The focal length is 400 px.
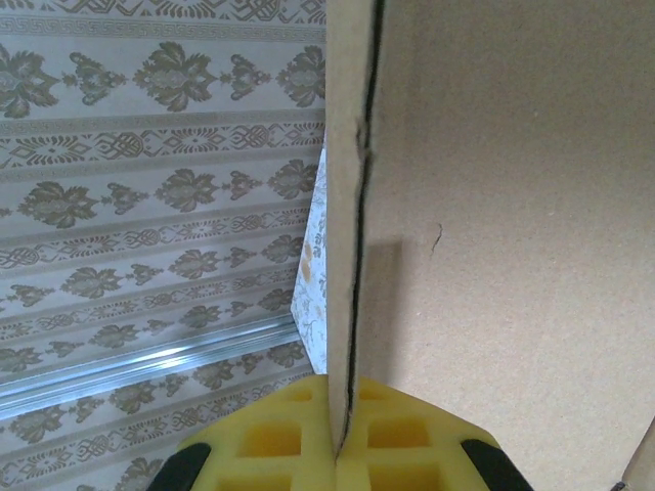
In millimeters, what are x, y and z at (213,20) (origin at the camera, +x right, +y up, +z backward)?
(-104, 199, -351)

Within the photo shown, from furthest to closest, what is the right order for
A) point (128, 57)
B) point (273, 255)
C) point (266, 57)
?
point (273, 255), point (266, 57), point (128, 57)

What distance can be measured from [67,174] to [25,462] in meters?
0.465

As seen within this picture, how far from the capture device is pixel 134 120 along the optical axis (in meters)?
0.391

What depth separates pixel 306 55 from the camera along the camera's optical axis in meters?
0.407

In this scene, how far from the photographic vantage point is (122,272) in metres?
0.540

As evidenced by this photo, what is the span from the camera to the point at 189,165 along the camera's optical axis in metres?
0.453

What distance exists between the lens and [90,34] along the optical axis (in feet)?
1.064

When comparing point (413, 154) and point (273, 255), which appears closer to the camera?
point (413, 154)

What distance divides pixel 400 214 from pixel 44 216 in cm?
47.1

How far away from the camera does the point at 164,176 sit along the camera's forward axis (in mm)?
453

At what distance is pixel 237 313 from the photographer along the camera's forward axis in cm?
72.4

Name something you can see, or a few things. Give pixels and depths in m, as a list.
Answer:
- paper box [491, 255]: 0.111 m

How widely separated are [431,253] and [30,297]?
0.582 m

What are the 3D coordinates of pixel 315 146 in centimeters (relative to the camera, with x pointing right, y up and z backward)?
(-1.9, 12.3, -50.1)

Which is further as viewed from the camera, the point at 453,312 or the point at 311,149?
the point at 311,149

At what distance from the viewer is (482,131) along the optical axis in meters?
0.095

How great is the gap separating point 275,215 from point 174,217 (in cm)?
13.7
